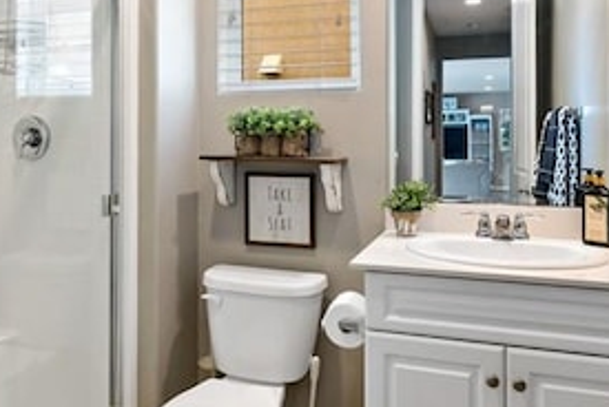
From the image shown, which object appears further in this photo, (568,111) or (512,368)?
(568,111)

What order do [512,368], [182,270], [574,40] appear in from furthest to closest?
[182,270]
[574,40]
[512,368]

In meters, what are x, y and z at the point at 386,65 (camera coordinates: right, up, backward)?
(0.30, 0.52, -2.02)

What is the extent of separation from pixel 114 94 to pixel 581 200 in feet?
5.46

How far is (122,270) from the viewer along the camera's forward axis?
2090 mm

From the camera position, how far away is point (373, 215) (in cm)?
210

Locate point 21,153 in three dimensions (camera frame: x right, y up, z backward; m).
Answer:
(-1.02, 0.19, -1.98)

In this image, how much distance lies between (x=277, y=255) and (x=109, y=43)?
1.02 metres

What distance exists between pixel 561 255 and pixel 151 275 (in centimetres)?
138

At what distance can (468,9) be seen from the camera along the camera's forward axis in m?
1.94

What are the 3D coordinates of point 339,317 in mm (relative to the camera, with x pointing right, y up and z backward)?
(106, -342, -1804)

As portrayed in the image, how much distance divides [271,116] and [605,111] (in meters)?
1.12

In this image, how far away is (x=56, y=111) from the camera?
1.98 m

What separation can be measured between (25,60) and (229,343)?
1229mm

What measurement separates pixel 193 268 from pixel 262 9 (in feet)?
3.54

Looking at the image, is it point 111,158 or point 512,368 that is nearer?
point 512,368

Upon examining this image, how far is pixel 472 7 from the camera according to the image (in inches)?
76.0

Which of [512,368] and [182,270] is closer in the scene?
[512,368]

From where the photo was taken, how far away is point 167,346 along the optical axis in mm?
2163

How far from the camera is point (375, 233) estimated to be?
210 centimetres

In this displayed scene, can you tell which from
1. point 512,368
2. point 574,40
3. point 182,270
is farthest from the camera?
point 182,270

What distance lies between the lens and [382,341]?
5.13ft

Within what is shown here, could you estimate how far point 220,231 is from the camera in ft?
7.47
